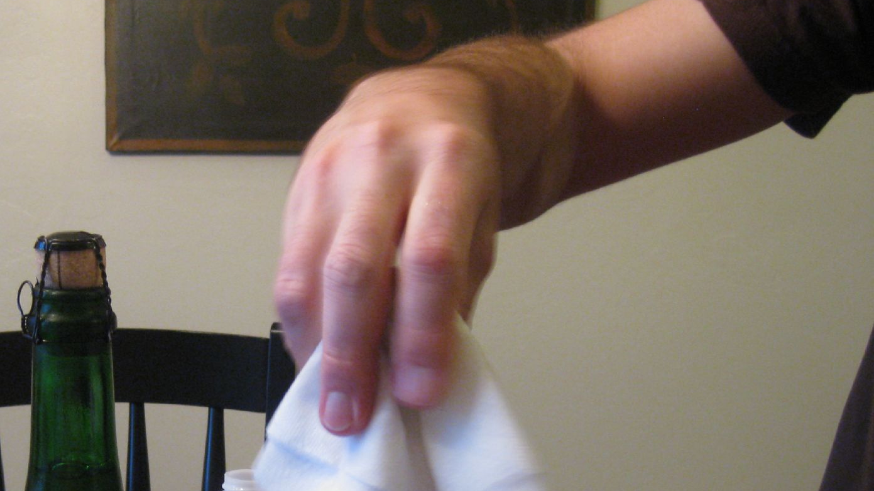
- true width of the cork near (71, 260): 29 mm.
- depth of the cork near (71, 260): 619 mm.
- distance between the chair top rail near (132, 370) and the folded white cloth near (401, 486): 854 mm.
